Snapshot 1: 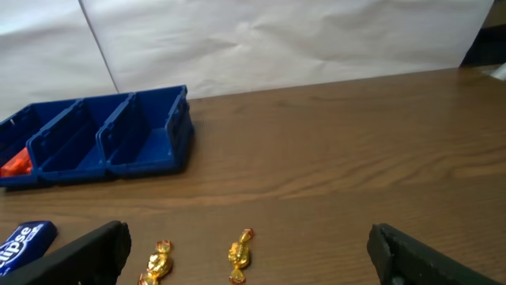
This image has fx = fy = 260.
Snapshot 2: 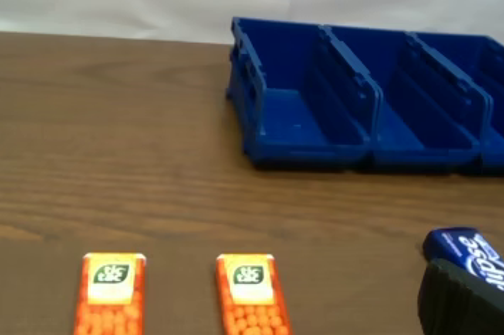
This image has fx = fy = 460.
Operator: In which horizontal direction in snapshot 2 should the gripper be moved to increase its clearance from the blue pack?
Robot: Left
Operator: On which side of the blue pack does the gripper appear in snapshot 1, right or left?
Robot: Right
